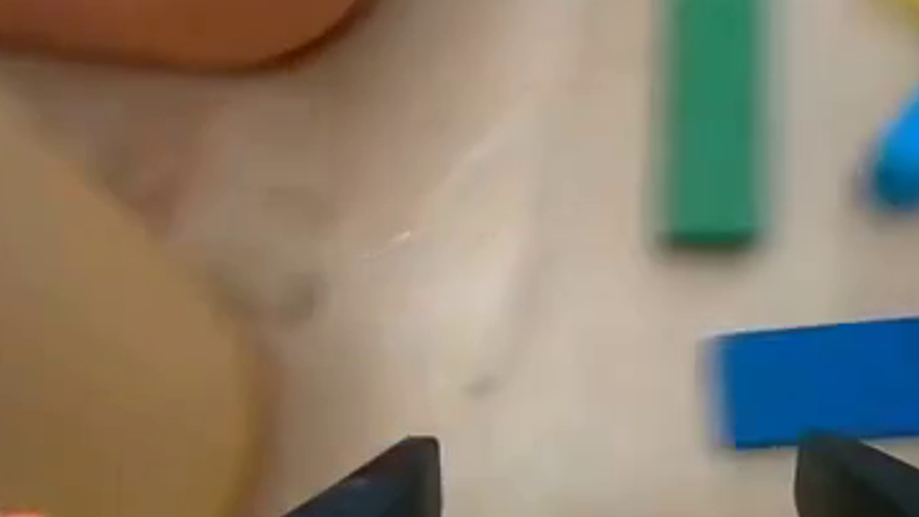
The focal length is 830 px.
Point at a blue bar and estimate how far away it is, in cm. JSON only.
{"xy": [887, 373], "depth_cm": 17.3}
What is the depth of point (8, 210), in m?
0.12
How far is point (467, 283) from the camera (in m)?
0.20
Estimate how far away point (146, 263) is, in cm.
15.8
